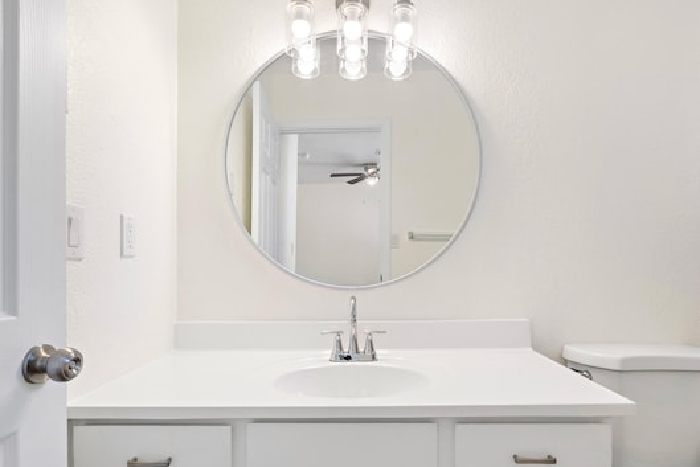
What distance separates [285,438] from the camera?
920 mm

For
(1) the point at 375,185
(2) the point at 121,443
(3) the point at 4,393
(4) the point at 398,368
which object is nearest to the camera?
(3) the point at 4,393

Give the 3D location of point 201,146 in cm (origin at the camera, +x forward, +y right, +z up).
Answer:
(151, -50, 29)

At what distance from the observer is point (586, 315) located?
1503 mm

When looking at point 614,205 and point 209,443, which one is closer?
point 209,443

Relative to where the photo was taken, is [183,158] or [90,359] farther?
[183,158]

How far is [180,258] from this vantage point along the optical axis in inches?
58.4

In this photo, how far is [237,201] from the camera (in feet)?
4.90

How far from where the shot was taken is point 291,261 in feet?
4.87

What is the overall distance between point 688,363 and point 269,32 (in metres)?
1.62

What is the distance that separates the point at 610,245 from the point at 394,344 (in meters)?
0.78

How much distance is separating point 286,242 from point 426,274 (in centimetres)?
47

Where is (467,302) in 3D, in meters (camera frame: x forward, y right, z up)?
(1.50, 0.39, -0.23)

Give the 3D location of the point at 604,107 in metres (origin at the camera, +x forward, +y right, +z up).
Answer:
(1.53, 0.84, 0.41)

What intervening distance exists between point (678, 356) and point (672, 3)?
114cm

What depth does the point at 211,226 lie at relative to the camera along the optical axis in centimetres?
150

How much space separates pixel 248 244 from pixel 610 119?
126 centimetres

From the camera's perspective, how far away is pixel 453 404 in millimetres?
934

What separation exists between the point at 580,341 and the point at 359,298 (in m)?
0.74

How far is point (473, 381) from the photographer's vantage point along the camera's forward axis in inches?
43.7

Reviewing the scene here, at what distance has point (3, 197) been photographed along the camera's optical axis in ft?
1.96

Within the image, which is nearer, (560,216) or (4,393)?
(4,393)

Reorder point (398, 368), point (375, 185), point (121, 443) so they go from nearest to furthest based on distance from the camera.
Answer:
point (121, 443)
point (398, 368)
point (375, 185)
